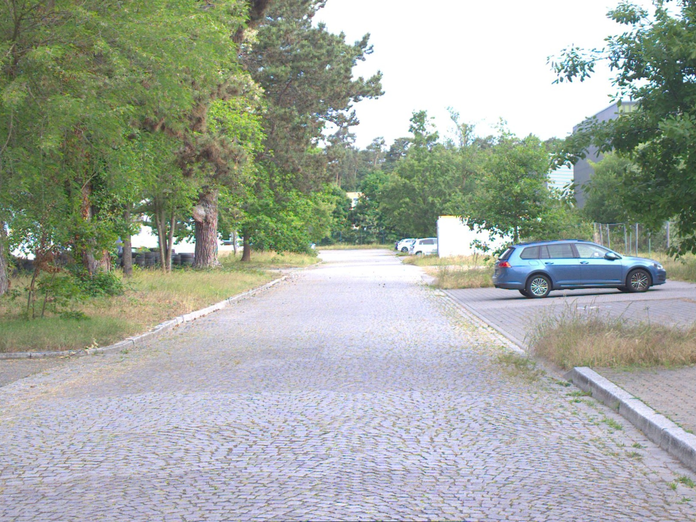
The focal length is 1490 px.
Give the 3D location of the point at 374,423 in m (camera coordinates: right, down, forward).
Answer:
(0.22, 1.35, 12.48)

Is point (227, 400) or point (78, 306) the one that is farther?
point (78, 306)

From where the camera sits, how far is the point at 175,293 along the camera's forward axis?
3489 cm

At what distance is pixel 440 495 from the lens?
911 centimetres

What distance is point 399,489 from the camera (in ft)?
30.4

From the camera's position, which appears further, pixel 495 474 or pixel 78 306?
pixel 78 306

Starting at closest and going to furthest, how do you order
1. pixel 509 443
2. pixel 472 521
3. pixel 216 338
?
pixel 472 521 → pixel 509 443 → pixel 216 338

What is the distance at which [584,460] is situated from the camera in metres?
10.5

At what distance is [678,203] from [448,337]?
6.51 m

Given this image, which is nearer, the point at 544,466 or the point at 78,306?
the point at 544,466

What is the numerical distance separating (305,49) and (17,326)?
106 feet

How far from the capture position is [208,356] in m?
20.1

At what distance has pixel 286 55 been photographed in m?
55.3

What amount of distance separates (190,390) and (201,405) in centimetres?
147

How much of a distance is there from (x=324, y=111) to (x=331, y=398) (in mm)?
40779

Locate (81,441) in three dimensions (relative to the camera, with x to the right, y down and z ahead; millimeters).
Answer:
(-2089, 1403, 11699)

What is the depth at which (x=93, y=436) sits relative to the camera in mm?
12036

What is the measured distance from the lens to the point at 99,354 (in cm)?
2174

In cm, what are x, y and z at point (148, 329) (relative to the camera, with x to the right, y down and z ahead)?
(-336, 116, 2517)

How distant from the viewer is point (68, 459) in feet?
35.1

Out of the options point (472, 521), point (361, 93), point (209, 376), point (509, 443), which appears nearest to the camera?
point (472, 521)

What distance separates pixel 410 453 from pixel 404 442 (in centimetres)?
56

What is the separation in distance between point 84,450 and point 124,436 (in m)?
1.04
